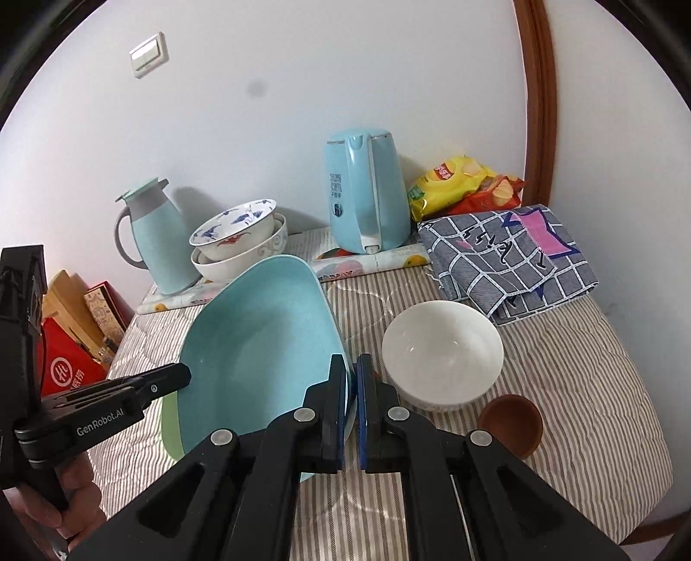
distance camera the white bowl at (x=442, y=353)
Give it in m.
approximately 0.291 meters

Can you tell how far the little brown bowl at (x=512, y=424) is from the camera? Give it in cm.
approximately 20.7 centimeters

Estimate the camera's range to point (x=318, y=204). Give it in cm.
approximately 54.8 centimeters

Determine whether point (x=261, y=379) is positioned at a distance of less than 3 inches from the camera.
no

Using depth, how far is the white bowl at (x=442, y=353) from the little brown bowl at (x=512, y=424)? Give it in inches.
approximately 4.7 inches

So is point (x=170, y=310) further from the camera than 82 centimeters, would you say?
no

